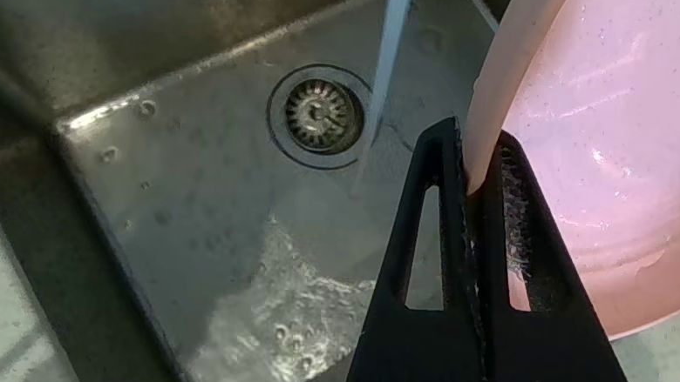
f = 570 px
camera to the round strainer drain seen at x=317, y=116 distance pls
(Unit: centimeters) 56.9 cm.
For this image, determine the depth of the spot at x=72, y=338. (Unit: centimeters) 33.4 cm.
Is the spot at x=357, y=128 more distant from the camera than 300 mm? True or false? True.
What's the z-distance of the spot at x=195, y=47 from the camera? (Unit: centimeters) 54.3 cm.
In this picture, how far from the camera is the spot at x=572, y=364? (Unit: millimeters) 75 mm.
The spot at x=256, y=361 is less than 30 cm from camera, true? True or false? False.
